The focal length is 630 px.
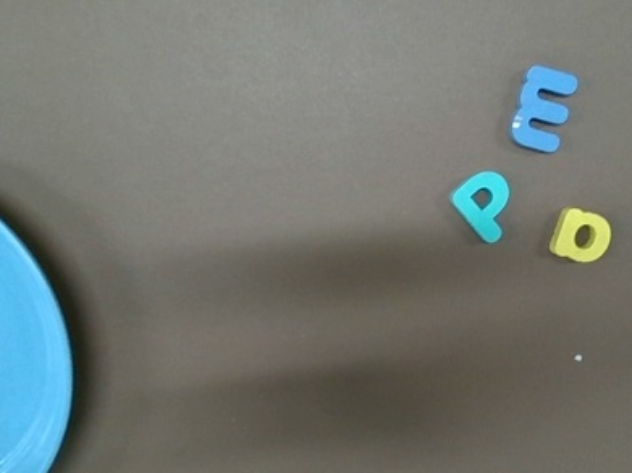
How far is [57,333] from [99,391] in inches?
1.76

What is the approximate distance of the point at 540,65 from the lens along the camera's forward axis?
0.29 metres

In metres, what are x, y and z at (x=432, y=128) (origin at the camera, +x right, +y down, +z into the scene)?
(0.055, -0.051, 0.298)

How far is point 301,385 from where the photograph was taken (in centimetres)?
31.6

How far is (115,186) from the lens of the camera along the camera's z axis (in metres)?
0.30

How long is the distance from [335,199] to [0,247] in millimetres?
156

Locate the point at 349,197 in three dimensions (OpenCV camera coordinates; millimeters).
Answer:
(17, -19, 303)

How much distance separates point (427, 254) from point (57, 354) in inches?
7.16

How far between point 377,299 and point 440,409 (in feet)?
0.22

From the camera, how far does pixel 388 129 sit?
29.8cm

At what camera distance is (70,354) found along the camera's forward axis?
289mm

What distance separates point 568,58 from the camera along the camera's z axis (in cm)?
29.2

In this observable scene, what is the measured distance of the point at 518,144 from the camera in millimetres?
295

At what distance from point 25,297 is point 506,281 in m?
0.23

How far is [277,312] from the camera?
31.1cm

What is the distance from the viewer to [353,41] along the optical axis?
0.961ft

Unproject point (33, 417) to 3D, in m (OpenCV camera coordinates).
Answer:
(-0.138, 0.088, 0.307)

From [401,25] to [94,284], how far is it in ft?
0.63
